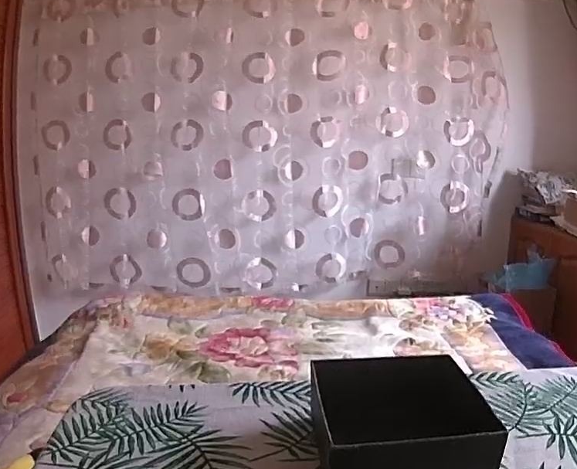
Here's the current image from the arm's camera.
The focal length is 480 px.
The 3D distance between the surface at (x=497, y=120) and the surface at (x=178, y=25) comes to 1.57 metres.
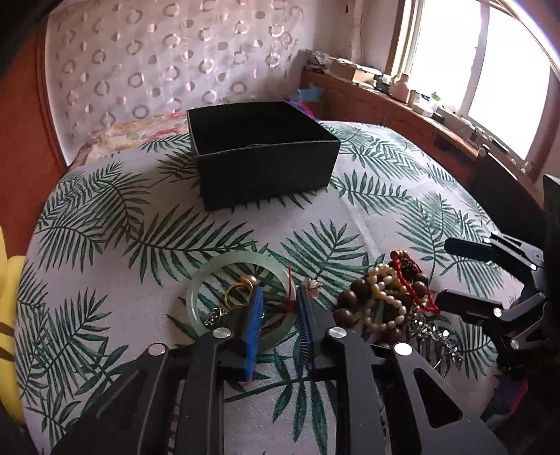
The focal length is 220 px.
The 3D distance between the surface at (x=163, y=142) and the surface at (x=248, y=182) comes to 0.20 metres.
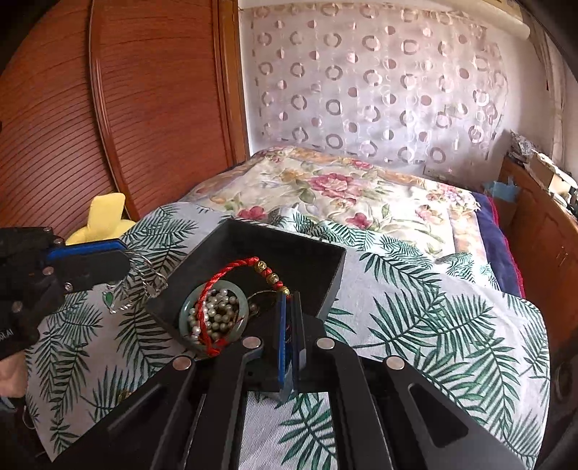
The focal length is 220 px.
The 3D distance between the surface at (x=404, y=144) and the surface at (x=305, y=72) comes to 1.05 metres.
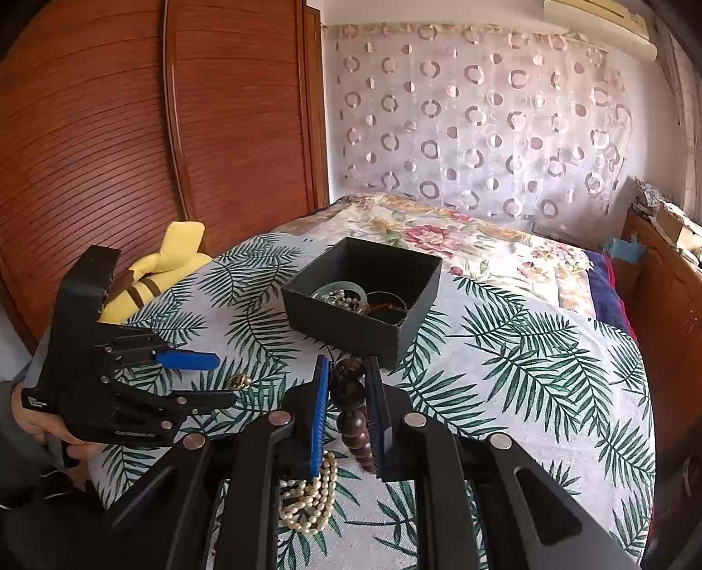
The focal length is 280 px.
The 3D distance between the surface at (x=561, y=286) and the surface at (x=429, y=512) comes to 1.09 metres.
